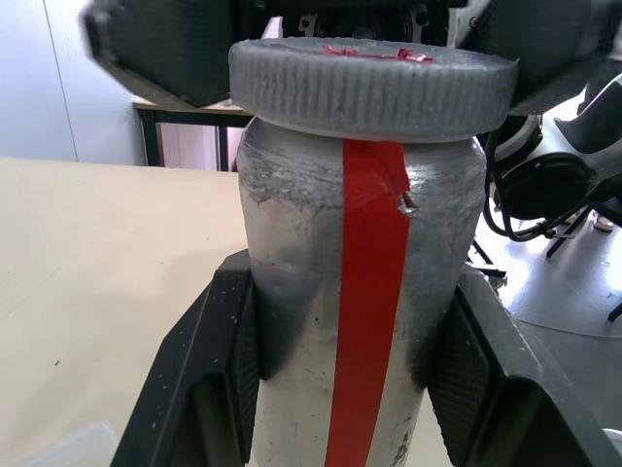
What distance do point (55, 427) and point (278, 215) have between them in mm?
251

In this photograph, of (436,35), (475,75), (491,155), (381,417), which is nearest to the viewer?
(475,75)

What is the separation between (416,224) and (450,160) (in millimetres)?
12

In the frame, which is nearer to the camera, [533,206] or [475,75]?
[475,75]

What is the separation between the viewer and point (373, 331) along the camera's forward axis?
6.5 cm

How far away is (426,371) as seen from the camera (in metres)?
0.077

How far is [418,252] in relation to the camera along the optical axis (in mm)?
61

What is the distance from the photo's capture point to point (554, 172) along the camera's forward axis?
281 mm

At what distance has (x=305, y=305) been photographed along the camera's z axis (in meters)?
0.066

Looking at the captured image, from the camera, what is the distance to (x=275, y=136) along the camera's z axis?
6.2 cm

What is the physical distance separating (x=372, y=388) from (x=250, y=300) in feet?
0.094

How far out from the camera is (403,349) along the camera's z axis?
2.72 inches

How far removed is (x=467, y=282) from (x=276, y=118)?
4.7 centimetres

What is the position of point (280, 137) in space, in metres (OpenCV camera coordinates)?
(-0.005, -0.016, 0.061)

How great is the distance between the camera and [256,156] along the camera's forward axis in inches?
2.50

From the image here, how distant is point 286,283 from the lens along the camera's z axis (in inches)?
2.60

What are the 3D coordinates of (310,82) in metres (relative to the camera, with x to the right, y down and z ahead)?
(0.000, -0.022, 0.054)

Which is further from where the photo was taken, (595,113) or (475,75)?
(595,113)

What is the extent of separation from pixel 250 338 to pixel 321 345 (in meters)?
0.014

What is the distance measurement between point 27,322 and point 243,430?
33.5 centimetres

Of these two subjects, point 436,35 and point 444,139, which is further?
point 436,35

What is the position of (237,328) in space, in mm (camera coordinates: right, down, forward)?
(-12, 16, 65)

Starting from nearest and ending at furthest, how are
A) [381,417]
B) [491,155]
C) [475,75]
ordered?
[475,75] → [381,417] → [491,155]
